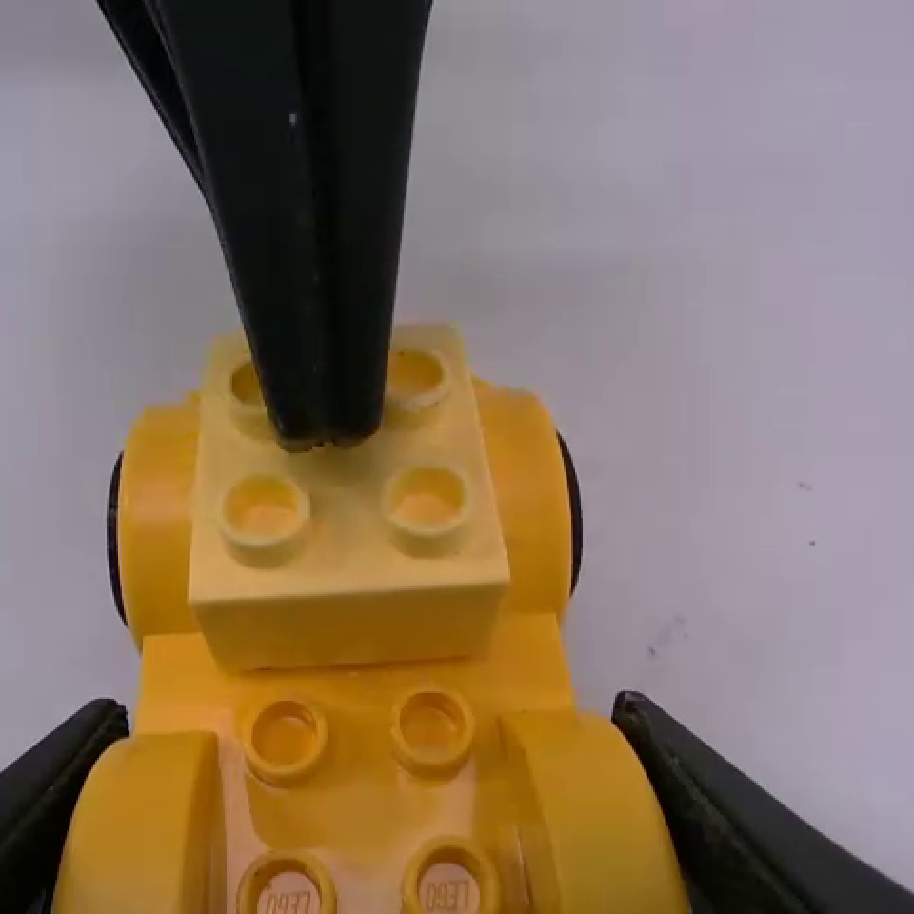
is the gripper right of the curved mudguards near 139,838
=> yes
For the gripper to line up with the pale yellow block near 349,551, what vertical move in the end effector's frame is needed? Round it.
=> 3 centimeters up
Looking at this photo, what's the depth of the curved mudguards near 139,838? Round it.
=> 7 centimeters
